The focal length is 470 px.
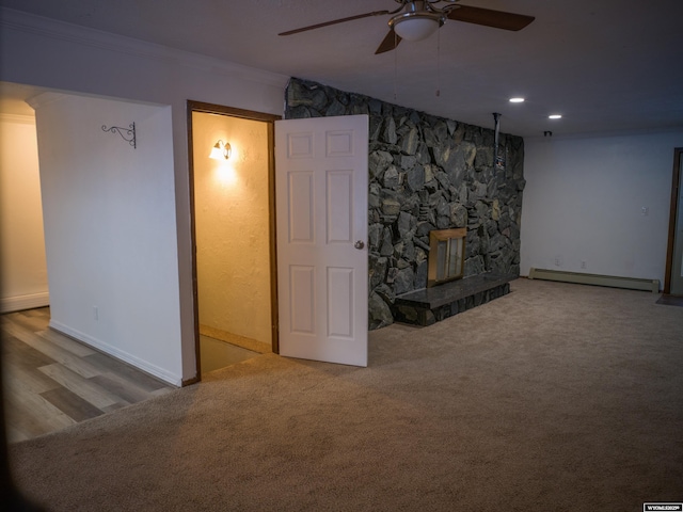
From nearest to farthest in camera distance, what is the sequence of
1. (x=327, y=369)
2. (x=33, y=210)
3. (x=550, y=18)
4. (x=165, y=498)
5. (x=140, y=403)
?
(x=165, y=498) < (x=550, y=18) < (x=140, y=403) < (x=327, y=369) < (x=33, y=210)

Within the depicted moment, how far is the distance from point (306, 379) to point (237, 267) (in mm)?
1474

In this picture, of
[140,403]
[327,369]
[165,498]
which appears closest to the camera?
[165,498]

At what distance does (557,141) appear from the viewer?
7285 millimetres

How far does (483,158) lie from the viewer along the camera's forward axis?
6590 mm

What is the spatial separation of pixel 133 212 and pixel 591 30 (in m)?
3.28

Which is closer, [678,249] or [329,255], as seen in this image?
[329,255]

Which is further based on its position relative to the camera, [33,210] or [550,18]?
[33,210]

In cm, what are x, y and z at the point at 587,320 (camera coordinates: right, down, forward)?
(268, 70, 515)

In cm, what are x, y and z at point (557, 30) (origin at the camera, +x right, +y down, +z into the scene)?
(123, -128, 270)

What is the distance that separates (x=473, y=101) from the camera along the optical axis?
475 centimetres

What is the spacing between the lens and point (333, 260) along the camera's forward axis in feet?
12.3

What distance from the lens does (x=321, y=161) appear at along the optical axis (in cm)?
371

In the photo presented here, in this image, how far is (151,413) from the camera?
2945 mm

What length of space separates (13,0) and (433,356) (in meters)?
3.56

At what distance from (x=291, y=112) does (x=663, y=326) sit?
170 inches

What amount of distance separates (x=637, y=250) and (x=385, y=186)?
4.29 meters

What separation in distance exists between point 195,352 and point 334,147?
1847 mm

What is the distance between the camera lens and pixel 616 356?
13.1 feet

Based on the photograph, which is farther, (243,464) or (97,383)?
(97,383)

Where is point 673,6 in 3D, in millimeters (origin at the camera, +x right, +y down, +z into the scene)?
(1655, -1241, 2359)

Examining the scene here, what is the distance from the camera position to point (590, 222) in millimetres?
7113

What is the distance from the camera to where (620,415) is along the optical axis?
2924 mm
